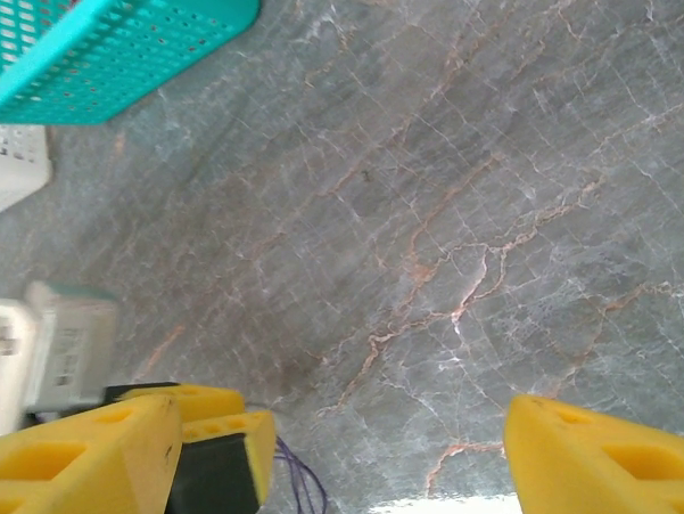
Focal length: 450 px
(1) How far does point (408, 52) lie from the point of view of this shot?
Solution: roughly 23.7 cm
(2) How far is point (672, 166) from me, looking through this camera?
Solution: roughly 17.7 cm
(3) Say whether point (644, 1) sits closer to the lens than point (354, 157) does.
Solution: yes
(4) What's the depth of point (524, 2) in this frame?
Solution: roughly 20.7 cm
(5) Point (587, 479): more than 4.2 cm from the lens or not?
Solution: yes
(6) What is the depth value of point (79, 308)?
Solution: roughly 15.8 cm
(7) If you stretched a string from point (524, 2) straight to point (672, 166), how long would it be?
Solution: roughly 10.1 cm
